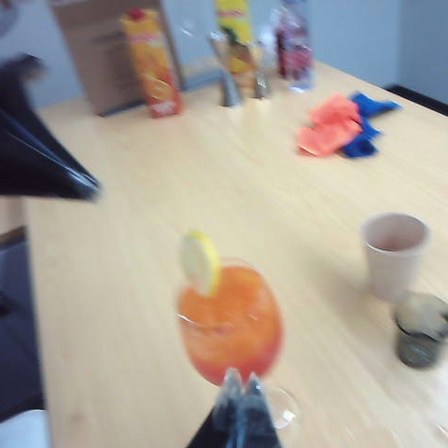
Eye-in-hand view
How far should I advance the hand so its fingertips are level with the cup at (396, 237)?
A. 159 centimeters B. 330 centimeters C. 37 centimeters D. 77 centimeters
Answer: C
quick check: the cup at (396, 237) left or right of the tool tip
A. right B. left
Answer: A
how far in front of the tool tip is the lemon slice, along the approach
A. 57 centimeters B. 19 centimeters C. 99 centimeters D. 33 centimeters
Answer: B
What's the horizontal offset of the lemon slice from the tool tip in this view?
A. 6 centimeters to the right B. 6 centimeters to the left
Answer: B
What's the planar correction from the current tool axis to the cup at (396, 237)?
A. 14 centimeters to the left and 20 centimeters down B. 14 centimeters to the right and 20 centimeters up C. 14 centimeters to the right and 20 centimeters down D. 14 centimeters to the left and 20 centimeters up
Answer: C
